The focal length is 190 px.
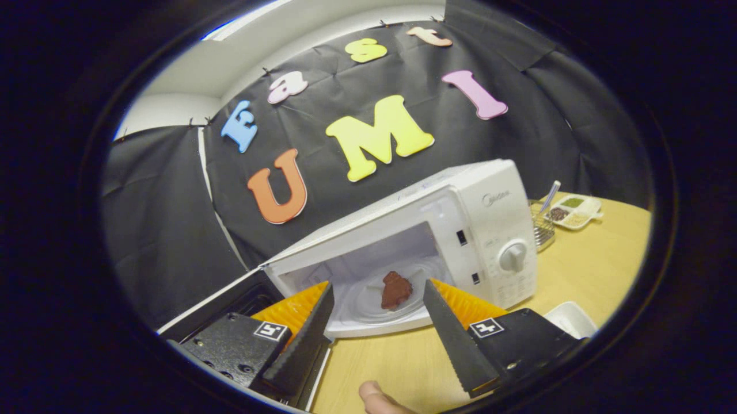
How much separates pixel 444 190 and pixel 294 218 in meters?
0.651

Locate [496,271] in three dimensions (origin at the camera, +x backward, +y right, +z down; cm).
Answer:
(-18.5, 16.2, 8.9)

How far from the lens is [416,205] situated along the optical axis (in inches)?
8.30

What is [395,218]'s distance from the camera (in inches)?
8.69

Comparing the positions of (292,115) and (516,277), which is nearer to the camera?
(516,277)

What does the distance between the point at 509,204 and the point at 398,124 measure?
0.546 m

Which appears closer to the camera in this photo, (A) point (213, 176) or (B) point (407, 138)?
(B) point (407, 138)

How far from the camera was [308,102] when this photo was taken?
637mm

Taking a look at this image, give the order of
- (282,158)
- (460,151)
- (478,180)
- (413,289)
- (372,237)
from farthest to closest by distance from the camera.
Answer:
(282,158) > (460,151) > (413,289) > (372,237) > (478,180)

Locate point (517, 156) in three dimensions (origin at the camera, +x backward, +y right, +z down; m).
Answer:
(-0.505, 0.557, -0.230)

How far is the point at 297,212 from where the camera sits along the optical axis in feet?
2.314

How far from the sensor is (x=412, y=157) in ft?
1.968

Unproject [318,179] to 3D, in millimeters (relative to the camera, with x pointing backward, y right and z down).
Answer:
(-676, -196, -135)

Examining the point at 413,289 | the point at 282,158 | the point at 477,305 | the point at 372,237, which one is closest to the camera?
the point at 477,305

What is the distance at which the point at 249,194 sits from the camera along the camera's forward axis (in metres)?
0.728

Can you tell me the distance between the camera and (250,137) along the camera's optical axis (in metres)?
0.701

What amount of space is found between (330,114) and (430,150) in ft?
1.382

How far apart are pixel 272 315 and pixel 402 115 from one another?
70.4 centimetres

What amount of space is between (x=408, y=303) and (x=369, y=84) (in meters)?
0.825

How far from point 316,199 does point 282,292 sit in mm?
453

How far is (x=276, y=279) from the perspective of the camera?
0.984ft

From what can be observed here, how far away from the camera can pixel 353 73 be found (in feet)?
1.908

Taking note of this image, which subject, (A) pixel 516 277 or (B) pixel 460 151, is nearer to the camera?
(A) pixel 516 277
